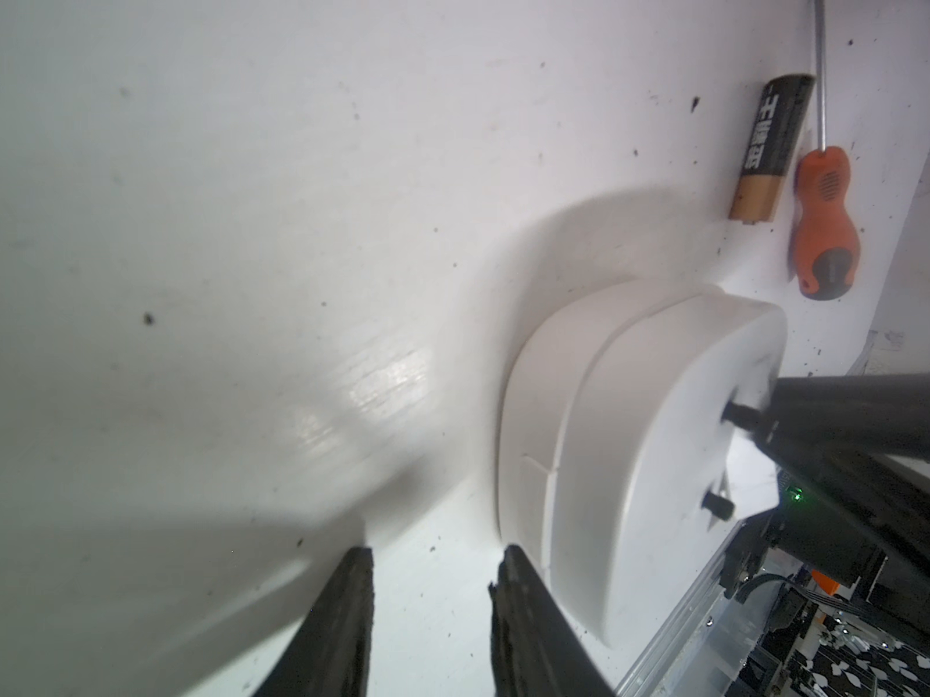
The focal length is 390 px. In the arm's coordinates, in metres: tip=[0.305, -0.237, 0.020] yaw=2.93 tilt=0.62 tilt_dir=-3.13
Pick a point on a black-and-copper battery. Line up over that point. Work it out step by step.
Black-and-copper battery: at (783, 103)
Going straight down, the gripper lands at: (414, 533)
Offset right in the picture ~ 0.155 m
Offset up in the picture ~ 0.109 m
Picture right, in the arm's axes = (cos(yaw), sin(yaw)) = (cos(2.93), sin(2.93)) = (-0.978, 0.210)
Picture up, in the arm's axes = (-sin(yaw), cos(yaw)) = (-0.210, -0.978)
Move = offset right * picture right + offset up * picture up = 0.155 * (-0.978, 0.210) + 0.109 * (-0.210, -0.978) = (-0.174, -0.074) m
Target = tip + move = (0.305, -0.237) + (-0.174, -0.074) = (0.131, -0.311) m
Length of the move = sqrt((-0.174)**2 + (-0.074)**2) = 0.189 m
Lined up before moving (within 0.02 m)? 0.189 >= 0.02, so no
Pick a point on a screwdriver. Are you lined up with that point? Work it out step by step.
Screwdriver: at (826, 240)
Going straight down, the gripper lands at: (414, 533)
Offset right in the picture ~ 0.240 m
Offset up in the picture ~ 0.059 m
Picture right, in the arm's axes = (cos(yaw), sin(yaw)) = (cos(2.93), sin(2.93)) = (-0.978, 0.210)
Picture up, in the arm's axes = (-sin(yaw), cos(yaw)) = (-0.210, -0.978)
Move = offset right * picture right + offset up * picture up = 0.240 * (-0.978, 0.210) + 0.059 * (-0.210, -0.978) = (-0.247, -0.007) m
Target = tip + move = (0.305, -0.237) + (-0.247, -0.007) = (0.058, -0.244) m
Length of the move = sqrt((-0.247)**2 + (-0.007)**2) = 0.247 m
Lined up (within 0.02 m)? 0.247 >= 0.02, so no
